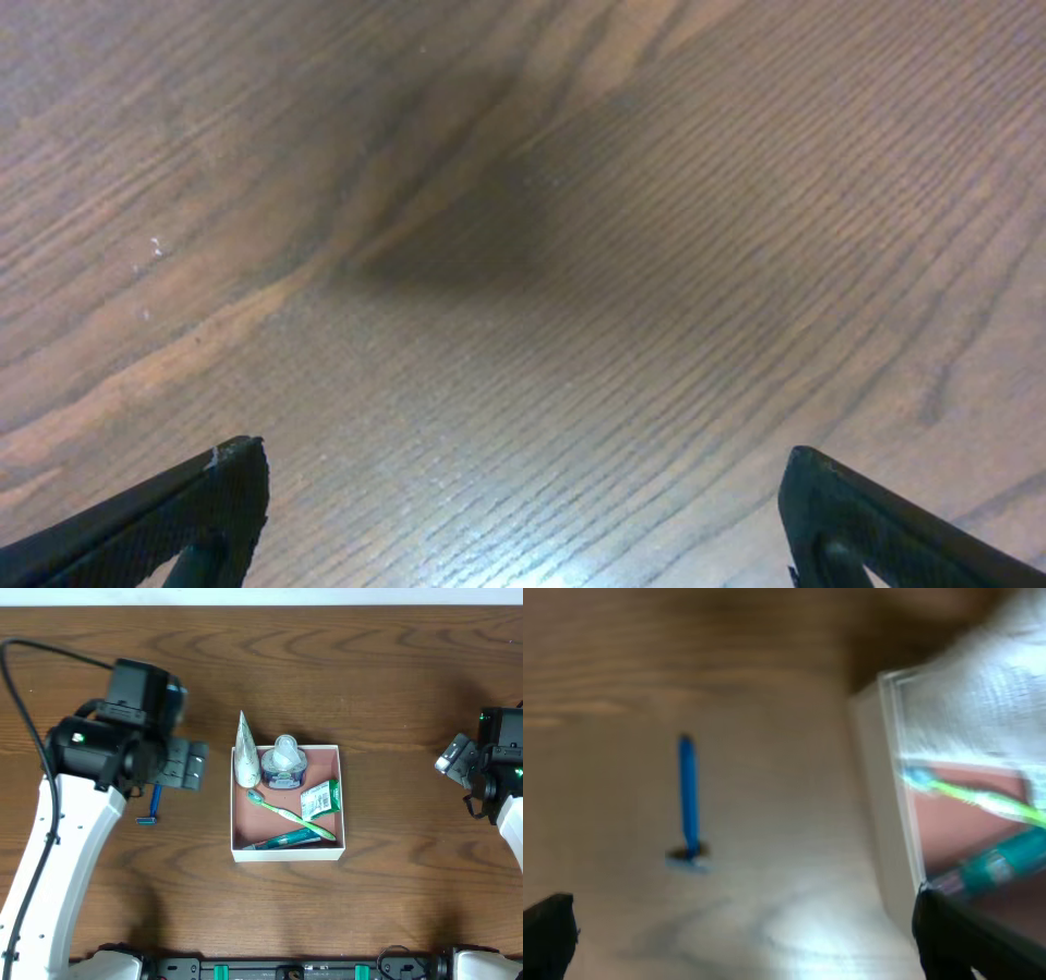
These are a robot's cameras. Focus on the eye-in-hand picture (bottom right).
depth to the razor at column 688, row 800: 32 centimetres.
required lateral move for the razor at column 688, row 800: Left.
